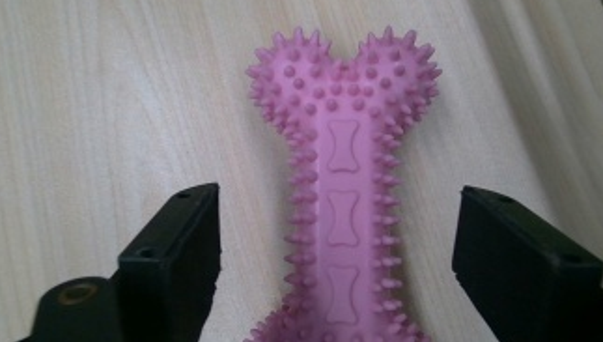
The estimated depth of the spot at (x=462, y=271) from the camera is ten centimetres.
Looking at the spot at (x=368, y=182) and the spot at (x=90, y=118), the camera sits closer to the spot at (x=368, y=182).
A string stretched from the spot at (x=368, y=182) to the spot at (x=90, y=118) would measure eleven centimetres.
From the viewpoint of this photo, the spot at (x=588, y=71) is fourteen centimetres away.
